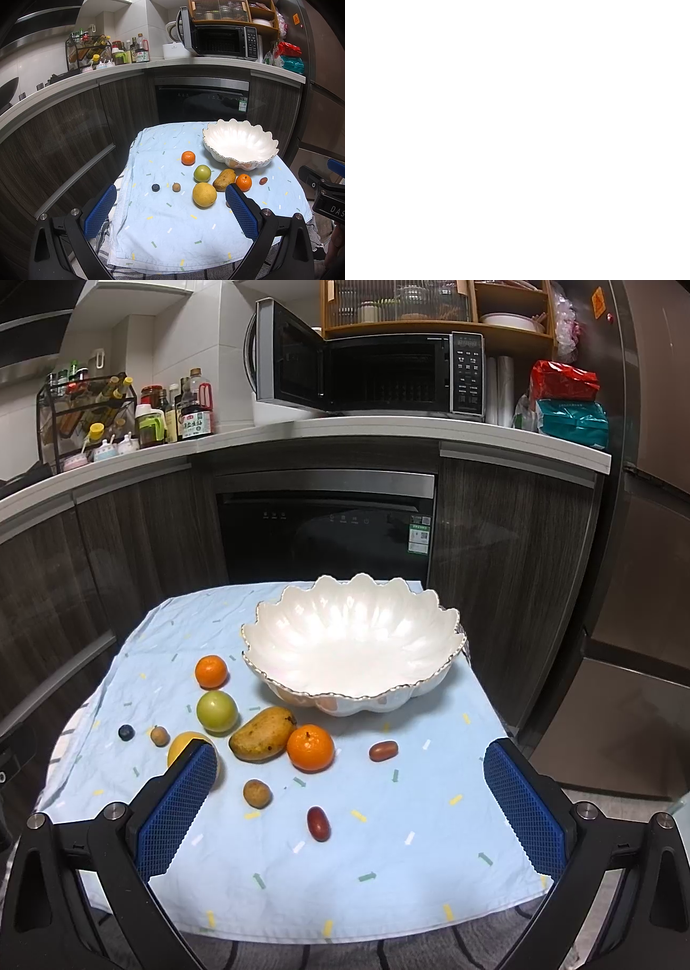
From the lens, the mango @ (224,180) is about 313 mm away.
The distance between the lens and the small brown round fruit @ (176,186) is 329 mm.
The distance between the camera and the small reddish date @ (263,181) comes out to 305 mm.
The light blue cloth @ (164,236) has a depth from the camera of 231 mm.
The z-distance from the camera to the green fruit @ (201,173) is 336 mm.
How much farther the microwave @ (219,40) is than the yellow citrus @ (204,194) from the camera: 370 mm.
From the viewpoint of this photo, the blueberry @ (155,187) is 337 mm away.
